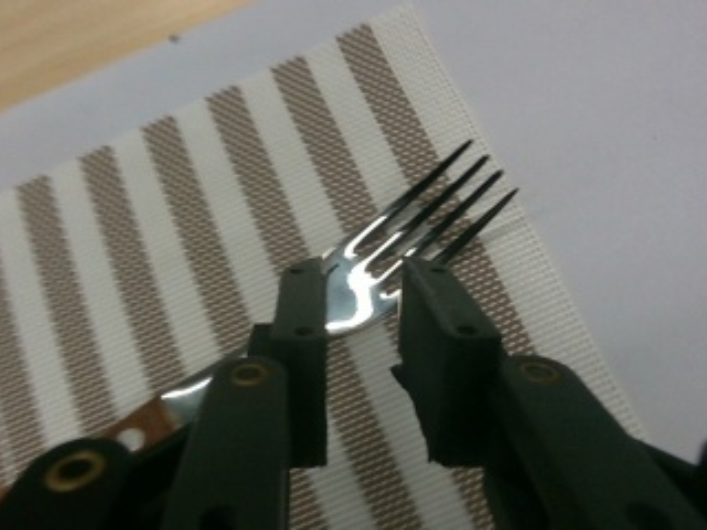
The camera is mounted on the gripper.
Question: I need the actual distance from the point at 239,109 to the point at 531,274, not the on-screen one. A rough figure will do. Say it as you would aloud.
Answer: One hundred five millimetres.

Question: Say how far the point at 577,314 is from the point at 115,153. A rough figure will do. Say it as you would aloud.
Answer: One hundred fifty-one millimetres.

Question: What is the distance between the camera and the point at 531,274? A rough figure will do. Say it as you would aloud.
Answer: One hundred forty millimetres.

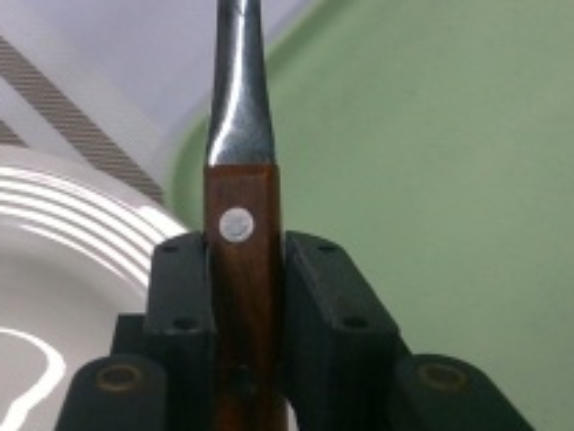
Question: I need the actual distance from the point at 317,374 to the point at 372,105, not the on-screen one. A rough figure will do. Say it as you would aloud.
Answer: One hundred fifty-three millimetres.

Question: Say how far the point at 487,67 is from the point at 185,12. A rough figure will do. Say it as you would aloud.
Answer: One hundred eleven millimetres.

Question: What is the distance between the camera and the point at 317,374? A rough figure will do. Say it as you would aloud.
Answer: Seventy-seven millimetres.

